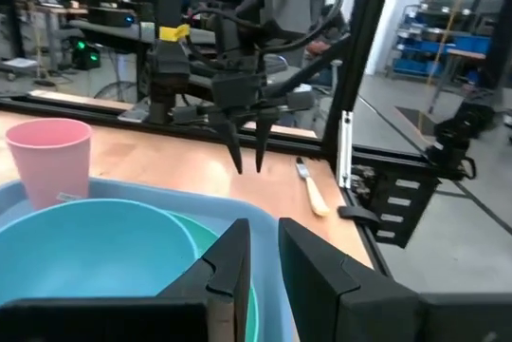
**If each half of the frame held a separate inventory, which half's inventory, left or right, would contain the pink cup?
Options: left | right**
left

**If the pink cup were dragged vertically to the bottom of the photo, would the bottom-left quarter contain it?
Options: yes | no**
yes

